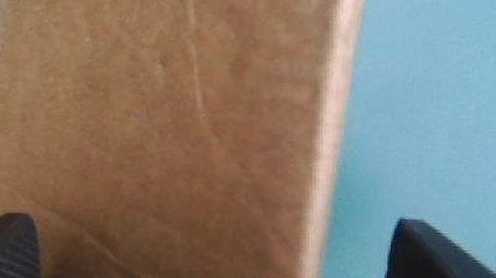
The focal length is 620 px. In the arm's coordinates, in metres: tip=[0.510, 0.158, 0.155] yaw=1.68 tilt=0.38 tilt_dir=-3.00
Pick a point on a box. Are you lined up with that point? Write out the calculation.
Box: pixel (183, 14)
Going straight down, the gripper lands at: (213, 260)
Offset right in the image ≈ -0.006 m
Offset up in the image ≈ 0.045 m
Image right, in the arm's axes = (cos(yaw), sin(yaw)) = (cos(1.68), sin(1.68)) = (-0.109, 0.994)
Image up, in the arm's axes = (-sin(yaw), cos(yaw)) = (-0.994, -0.109)
Move = offset right × image right + offset up × image up = -0.006 × (-0.109, 0.994) + 0.045 × (-0.994, -0.109) = (-0.044, -0.011) m
Goal = tip + move = (0.510, 0.158) + (-0.044, -0.011) = (0.466, 0.147) m
Distance to move = √((-0.044)² + (-0.011)²) = 0.045 m
Lined up (within 0.02 m)? 0.045 ≥ 0.02, so no
